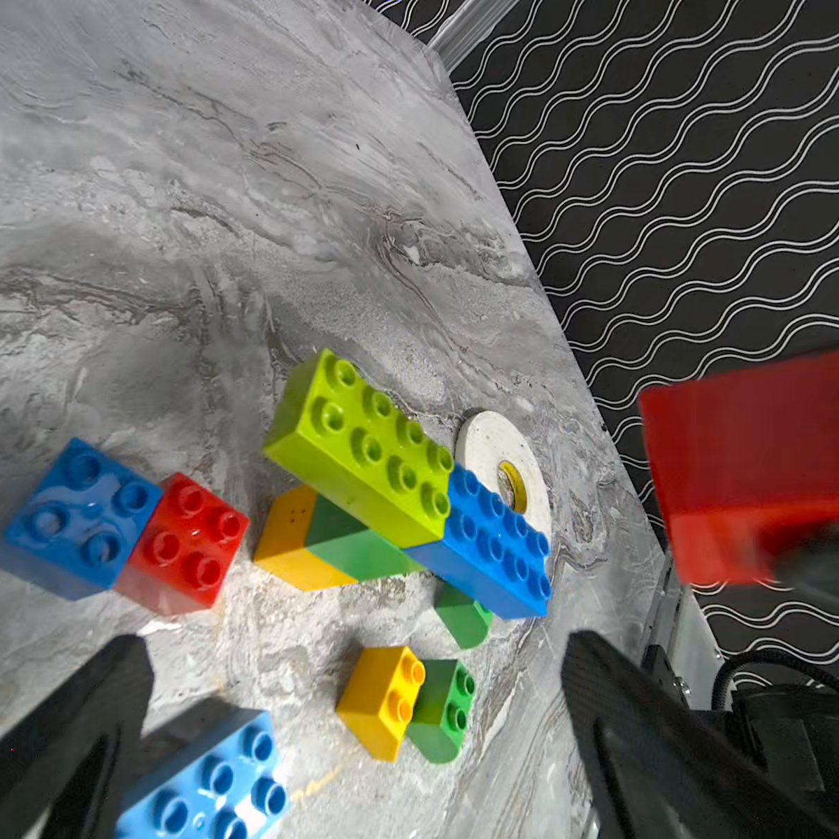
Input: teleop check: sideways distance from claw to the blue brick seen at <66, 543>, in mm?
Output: 83 mm left
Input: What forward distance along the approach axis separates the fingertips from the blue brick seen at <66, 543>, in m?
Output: About 0.039 m
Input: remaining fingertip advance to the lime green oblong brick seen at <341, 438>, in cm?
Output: About 5.7 cm
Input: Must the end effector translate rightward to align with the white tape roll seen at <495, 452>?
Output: Yes
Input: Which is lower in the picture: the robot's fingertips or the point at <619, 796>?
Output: The point at <619, 796>
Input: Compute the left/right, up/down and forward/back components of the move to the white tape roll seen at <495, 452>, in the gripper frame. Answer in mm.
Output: 107 mm right, then 118 mm down, then 255 mm forward
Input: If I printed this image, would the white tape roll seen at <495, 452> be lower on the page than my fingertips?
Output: No
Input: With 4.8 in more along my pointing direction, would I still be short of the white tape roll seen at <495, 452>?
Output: Yes
